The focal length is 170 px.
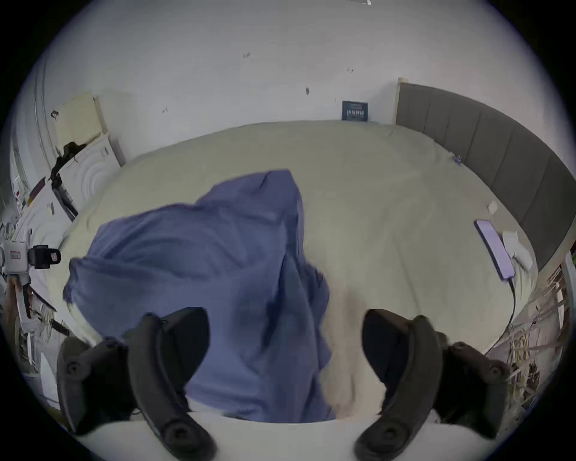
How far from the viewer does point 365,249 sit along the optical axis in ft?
0.772

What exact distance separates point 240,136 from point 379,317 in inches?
33.97

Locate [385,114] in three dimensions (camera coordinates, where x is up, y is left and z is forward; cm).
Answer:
(80.2, -66.7, 87.1)

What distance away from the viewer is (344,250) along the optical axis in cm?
23.7

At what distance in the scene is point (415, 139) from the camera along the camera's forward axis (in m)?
0.547

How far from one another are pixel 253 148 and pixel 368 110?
0.895 metres

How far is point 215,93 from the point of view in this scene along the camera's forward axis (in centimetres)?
78.4

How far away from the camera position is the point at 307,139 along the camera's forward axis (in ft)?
1.880

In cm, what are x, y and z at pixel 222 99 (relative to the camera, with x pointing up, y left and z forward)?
(83.2, 41.9, 82.0)

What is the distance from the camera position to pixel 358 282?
0.667 feet

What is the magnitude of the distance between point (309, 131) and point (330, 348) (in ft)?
2.497

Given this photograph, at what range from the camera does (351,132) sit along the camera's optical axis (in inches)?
25.05

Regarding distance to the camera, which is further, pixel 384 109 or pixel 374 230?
pixel 384 109

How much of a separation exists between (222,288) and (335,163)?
0.388 metres

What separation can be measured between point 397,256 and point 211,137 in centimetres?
103.1

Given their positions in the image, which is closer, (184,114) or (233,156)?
(233,156)

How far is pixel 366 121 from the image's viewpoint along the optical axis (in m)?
0.926

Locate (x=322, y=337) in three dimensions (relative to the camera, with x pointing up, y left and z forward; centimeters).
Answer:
(-11.5, -3.7, 15.9)

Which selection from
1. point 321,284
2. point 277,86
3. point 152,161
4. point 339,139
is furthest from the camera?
point 277,86

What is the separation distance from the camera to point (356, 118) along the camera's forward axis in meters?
0.919

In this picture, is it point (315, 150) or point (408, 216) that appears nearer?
point (408, 216)

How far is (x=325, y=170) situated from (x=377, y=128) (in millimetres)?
595

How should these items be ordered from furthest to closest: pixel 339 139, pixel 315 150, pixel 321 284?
1. pixel 339 139
2. pixel 315 150
3. pixel 321 284
